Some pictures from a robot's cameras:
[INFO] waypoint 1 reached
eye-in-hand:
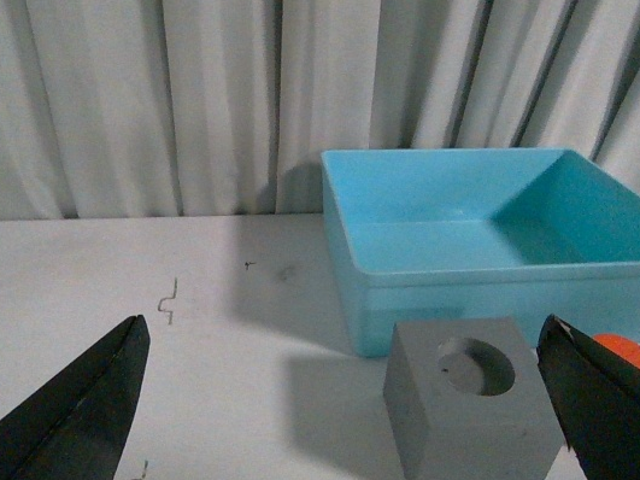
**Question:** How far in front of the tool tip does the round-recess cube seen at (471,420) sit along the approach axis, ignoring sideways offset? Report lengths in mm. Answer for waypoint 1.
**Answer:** around 108 millimeters

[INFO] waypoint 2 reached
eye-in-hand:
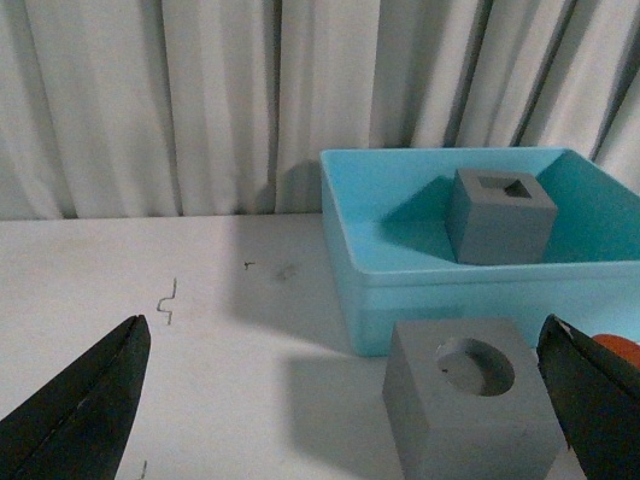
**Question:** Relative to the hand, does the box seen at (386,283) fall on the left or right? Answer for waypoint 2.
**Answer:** right

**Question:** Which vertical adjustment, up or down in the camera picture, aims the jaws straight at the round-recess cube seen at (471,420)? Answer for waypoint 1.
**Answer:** down

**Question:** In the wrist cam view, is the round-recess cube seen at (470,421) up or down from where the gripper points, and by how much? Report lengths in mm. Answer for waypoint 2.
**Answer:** down: 176 millimeters

